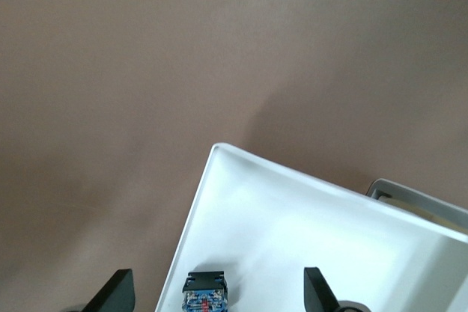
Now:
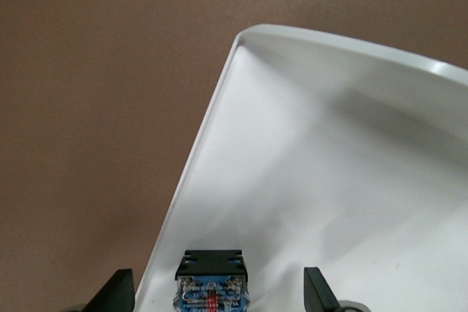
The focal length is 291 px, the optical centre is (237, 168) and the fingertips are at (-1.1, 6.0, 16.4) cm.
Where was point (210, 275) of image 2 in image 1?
[203, 289]
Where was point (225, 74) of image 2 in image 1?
[208, 166]
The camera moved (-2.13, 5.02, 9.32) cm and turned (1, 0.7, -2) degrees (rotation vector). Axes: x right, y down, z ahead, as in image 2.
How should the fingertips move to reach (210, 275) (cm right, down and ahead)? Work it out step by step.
In image 1: (203, 289)
Lens distortion: small, but the point shifts too little to triangulate reliably
Depth ≈ 13.9 cm
Right of the camera = (x - centre x) * depth / focal length = (210 - 237) * 13.9 / 291 = -1.3 cm
Down from the camera = (y - centre y) * depth / focal length = (275 - 168) * 13.9 / 291 = 5.1 cm
Offset = (right, down, depth) - fingertips = (-1.3, 5.1, 13.9) - (-1.1, 6.0, 16.4) = (-0.2, -0.9, -2.5) cm
Between the fingers? maybe
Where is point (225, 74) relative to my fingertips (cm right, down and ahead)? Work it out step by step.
In image 1: (208, 166)
Lens distortion: small
Without the rotation = (208, 166) rotated by (-1, -0.7, 2) degrees = (204, 170)
Disparity in y = 170 - 74 = 96 px
Pixels from centre = 170 - 168 = 2 px
Depth = (focal length * move down - pixels from centre * move ahead) / disparity = (291 * 5.02 - 2 * 9.32) / 96 = (1460.82 - 18.64) / 96 = 1442.18 / 96 = 15.0 cm
Right of the camera = (x - centre x) * depth / focal length = (225 - 237) * 15.0 / 291 = -0.6 cm
Down from the camera = (y - centre y) * depth / focal length = (74 - 168) * 15.0 / 291 = -4.8 cm
Offset = (right, down, depth) - fingertips = (-0.6, -4.8, 15.0) - (-1.1, 6.0, 16.4) = (0.5, -10.8, -1.4) cm
Between the fingers? no
